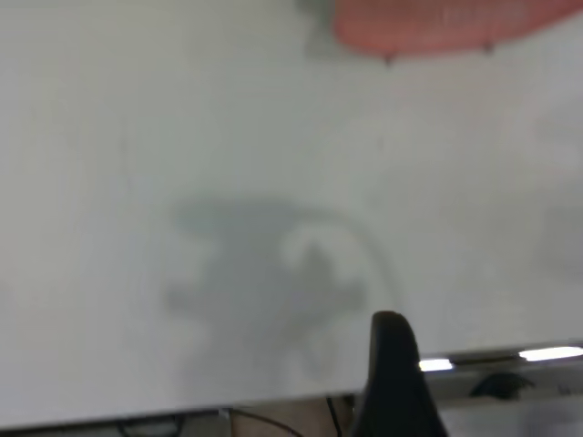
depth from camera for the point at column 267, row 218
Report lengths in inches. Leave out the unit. 18.3
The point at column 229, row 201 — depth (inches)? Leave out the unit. 18.3
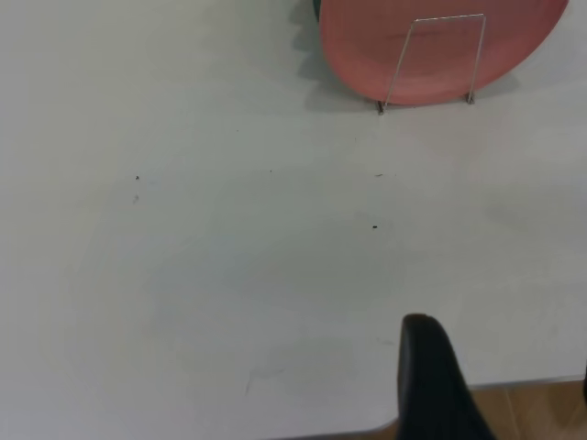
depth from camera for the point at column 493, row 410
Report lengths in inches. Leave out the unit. 16.0
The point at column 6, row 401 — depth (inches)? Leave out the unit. 16.6
